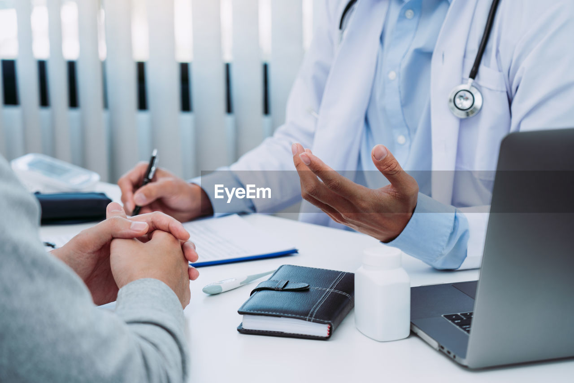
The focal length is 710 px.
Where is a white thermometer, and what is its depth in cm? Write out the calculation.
Position in the image: (232, 283)
Endpoints: (203, 291), (274, 270)
Span in the image = √((274 − 203)² + (291 − 270)²) = 74 px
Physical span ≈ 9.4 cm
Distance from the camera = focal length × physical span / span in the image = 710 × 9.4 / 74 = 90.2 cm
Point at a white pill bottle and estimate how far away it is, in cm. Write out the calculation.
Position in the image: (382, 295)
Endpoints: (380, 245), (384, 340)
Span in the image = √((384 − 380)² + (340 − 245)²) = 95 px
Physical span ≈ 10.2 cm
Distance from the camera = focal length × physical span / span in the image = 710 × 10.2 / 95 = 76.2 cm
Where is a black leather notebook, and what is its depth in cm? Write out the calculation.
Position in the image: (299, 303)
Endpoints: (243, 315), (354, 290)
Span in the image = √((354 − 243)² + (315 − 290)²) = 114 px
Physical span ≈ 12.8 cm
Distance from the camera = focal length × physical span / span in the image = 710 × 12.8 / 114 = 79.7 cm
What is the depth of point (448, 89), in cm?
121.8
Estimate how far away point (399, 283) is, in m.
0.758
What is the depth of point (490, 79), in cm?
118.4
